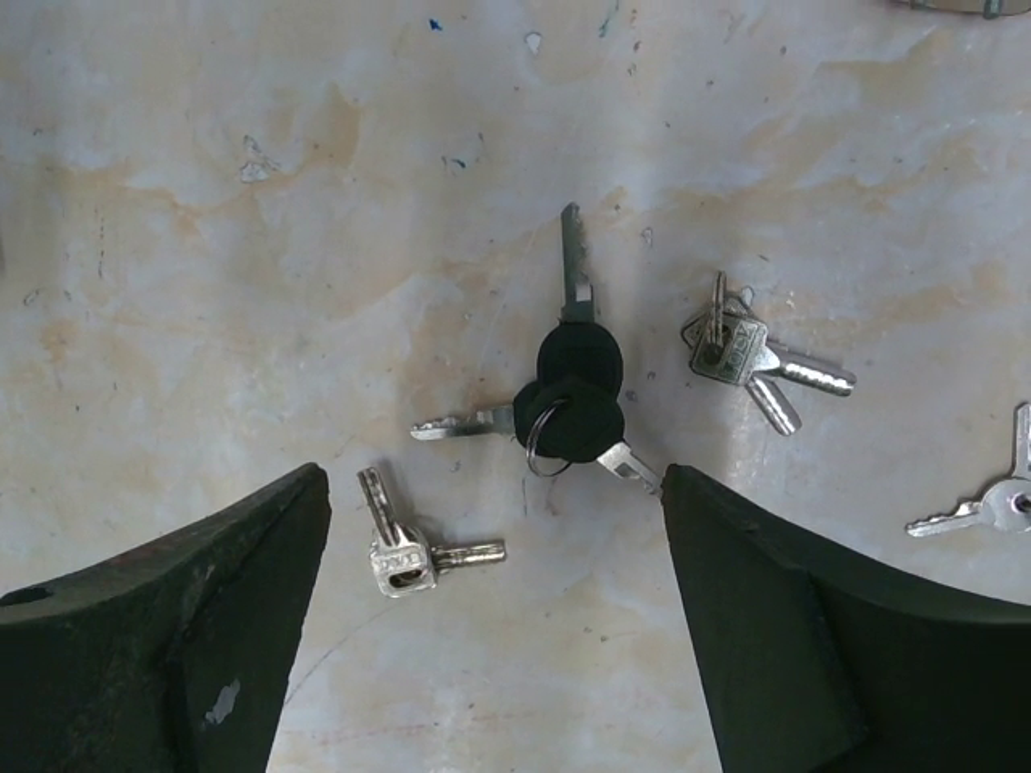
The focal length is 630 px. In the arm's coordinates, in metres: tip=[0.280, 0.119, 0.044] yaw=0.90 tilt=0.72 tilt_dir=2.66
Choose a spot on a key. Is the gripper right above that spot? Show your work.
Key: at (1004, 508)
Where the gripper would land: (519, 444)
Gap right in the picture ≈ 0.129 m
Gap up in the picture ≈ -0.011 m
Picture right, in the arm's axes = (cos(yaw), sin(yaw)) = (cos(0.90), sin(0.90)) = (0.622, 0.783)
Picture up, in the arm's axes = (-sin(yaw), cos(yaw)) = (-0.783, 0.622)
Move = gap right · picture right + gap up · picture up = 0.129 · (0.622, 0.783) + (-0.011) · (-0.783, 0.622) = (0.089, 0.094) m
New position = tip + move = (0.280, 0.119) + (0.089, 0.094) = (0.369, 0.213) m
Distance to move = √(0.089² + 0.094²) = 0.129 m
Lined up (within 0.02 m)? 0.129 ≥ 0.02, so no
